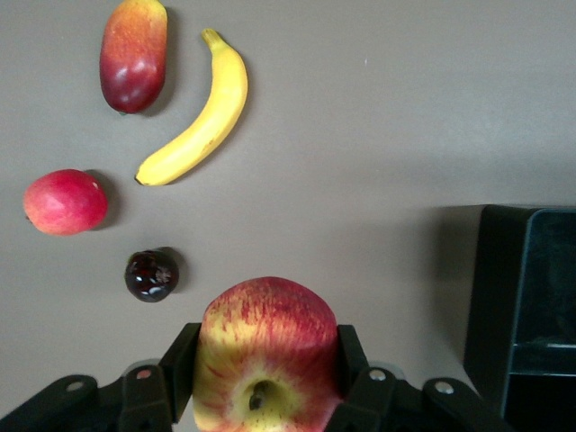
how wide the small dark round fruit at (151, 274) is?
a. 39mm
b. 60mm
b.
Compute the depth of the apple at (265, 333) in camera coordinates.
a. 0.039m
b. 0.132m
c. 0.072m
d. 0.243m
b.
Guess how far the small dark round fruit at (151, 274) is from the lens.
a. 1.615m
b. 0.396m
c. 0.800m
b.
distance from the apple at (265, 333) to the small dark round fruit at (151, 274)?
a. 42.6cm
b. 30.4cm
b.
